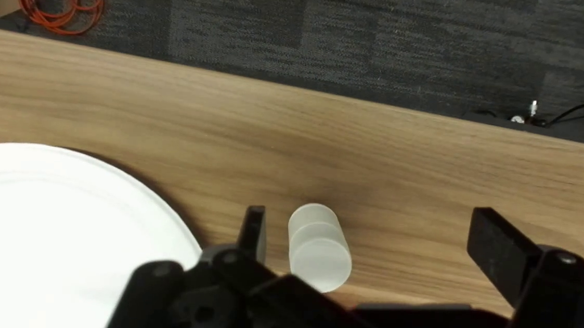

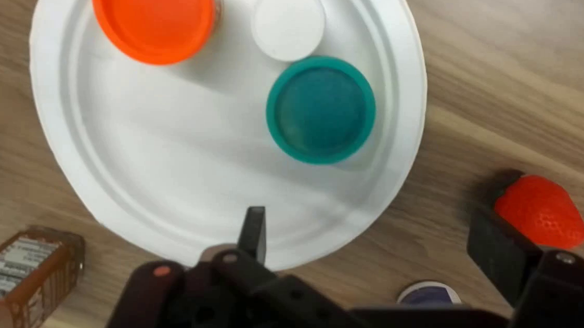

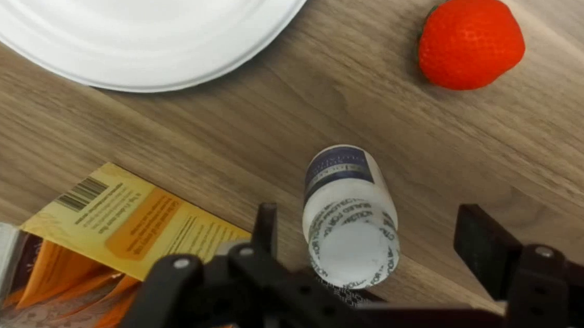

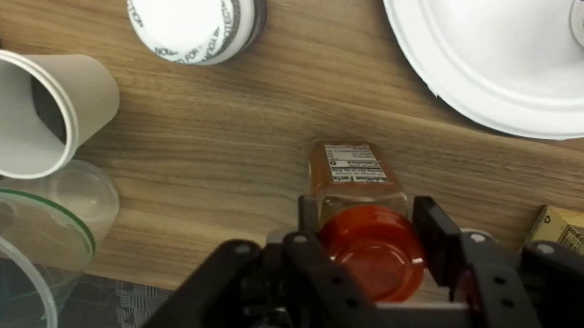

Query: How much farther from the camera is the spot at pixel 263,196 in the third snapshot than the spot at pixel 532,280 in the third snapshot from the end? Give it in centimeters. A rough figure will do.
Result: 16cm.
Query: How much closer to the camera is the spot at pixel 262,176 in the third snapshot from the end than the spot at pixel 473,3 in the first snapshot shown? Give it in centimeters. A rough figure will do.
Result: 96cm.
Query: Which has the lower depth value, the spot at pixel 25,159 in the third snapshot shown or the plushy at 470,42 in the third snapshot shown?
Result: The plushy at 470,42 in the third snapshot shown.
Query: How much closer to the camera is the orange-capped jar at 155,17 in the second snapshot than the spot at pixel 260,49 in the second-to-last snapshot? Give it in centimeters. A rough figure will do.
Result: 3cm.
